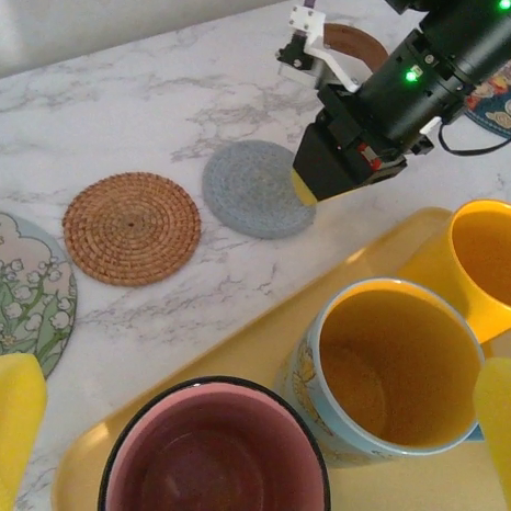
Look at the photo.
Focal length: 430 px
### To reach the pink cup located at (216, 444), which way would the yellow cup located at (499, 267) need to slide across the image, right or left?
left

### How should the pink cup located at (216, 444) be displaced, using the camera's left/right, up/down and forward/back directions, so that it sits where the brown woven coaster located at (133, 223) is? No need to be exact.
left 7 centimetres; up 14 centimetres; forward 8 centimetres

### Using the wrist camera's axes, express the position of the brown woven coaster located at (133, 223) relative to the yellow tray located at (452, 480) as left/right, up/down and forward/back distances. No need to be exact.
left 23 centimetres; up 18 centimetres; forward 6 centimetres

### In the image, is the yellow cup located at (499, 267) down or up with respect to the pink cup located at (216, 444)?
up

### Would advancing the gripper 33 centimetres along its pointing direction leave the fingertips short of the point level with the yellow cup located at (499, 267)?
no

